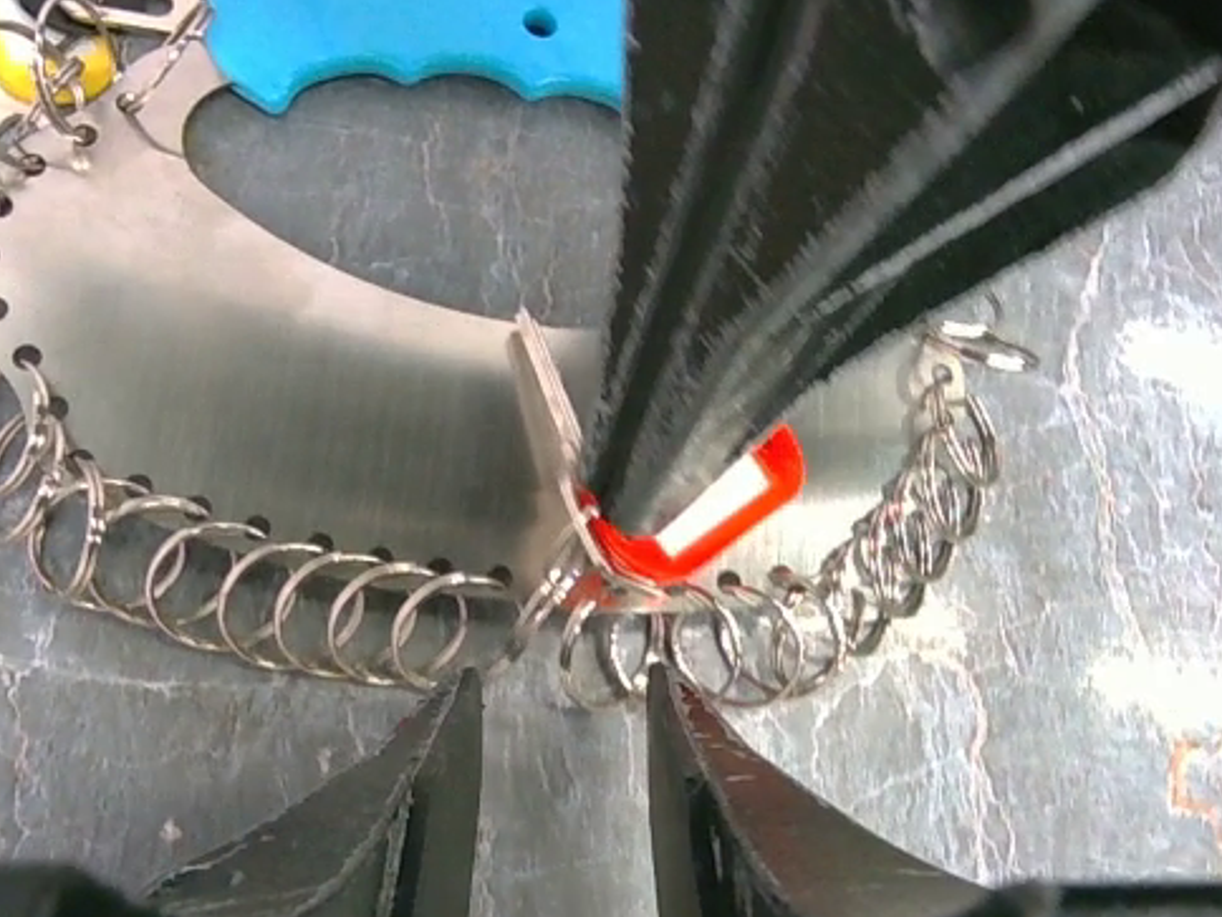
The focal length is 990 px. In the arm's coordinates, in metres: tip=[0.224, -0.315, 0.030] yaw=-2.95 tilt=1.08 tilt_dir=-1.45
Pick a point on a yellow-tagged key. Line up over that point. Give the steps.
Yellow-tagged key: at (1, 56)
Going straight down, the gripper lands at: (549, 701)
Error right in the picture ≈ -0.095 m
Error up in the picture ≈ 0.107 m
Picture right, in the arm's axes = (cos(yaw), sin(yaw)) = (cos(-2.95), sin(-2.95)) = (-0.982, -0.190)
Picture up, in the arm's axes = (-sin(yaw), cos(yaw)) = (0.190, -0.982)
Move = error right × picture right + error up × picture up = -0.095 × (-0.982, -0.190) + 0.107 × (0.190, -0.982) = (0.114, -0.087) m
Target = tip + move = (0.224, -0.315) + (0.114, -0.087) = (0.338, -0.402) m
Length of the move = √(0.114² + (-0.087)²) = 0.143 m
Lined up before moving (within 0.02 m)? 0.143 ≥ 0.02, so no
